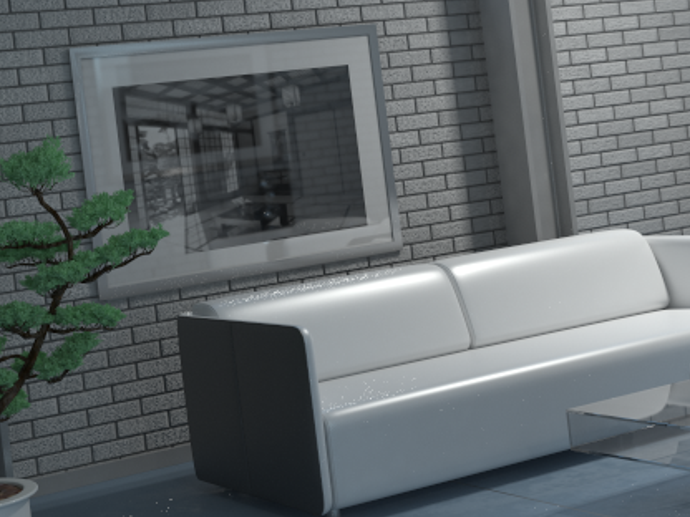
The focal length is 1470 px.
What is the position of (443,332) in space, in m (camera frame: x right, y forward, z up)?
(0.37, 5.73, -0.28)

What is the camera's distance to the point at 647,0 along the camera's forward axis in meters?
7.46

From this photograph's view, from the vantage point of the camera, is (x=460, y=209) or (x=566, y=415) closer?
(x=566, y=415)

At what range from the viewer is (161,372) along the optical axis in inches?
235

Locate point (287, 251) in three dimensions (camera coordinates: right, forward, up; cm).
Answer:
(-24, 628, 3)

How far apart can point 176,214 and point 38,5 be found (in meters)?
1.02

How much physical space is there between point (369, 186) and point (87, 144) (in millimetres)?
1363

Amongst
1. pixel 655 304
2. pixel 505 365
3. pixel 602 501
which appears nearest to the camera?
pixel 602 501

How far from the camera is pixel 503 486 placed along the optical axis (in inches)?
203

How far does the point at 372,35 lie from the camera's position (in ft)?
21.4

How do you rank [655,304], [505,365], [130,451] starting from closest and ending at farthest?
[505,365], [130,451], [655,304]

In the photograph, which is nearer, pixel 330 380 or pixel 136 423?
pixel 330 380

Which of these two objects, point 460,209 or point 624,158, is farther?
point 624,158

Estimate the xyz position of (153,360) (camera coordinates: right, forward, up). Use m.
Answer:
(-0.77, 5.94, -0.41)

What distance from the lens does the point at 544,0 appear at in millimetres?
6701

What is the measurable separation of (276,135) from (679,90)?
2.39 metres

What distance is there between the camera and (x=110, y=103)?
5807 millimetres

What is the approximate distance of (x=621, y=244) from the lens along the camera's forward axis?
634 cm

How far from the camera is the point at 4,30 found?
5.57m

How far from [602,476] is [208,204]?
1932 millimetres

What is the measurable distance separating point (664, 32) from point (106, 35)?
10.1 ft

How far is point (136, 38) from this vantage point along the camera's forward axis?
19.3ft

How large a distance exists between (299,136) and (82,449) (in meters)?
1.62
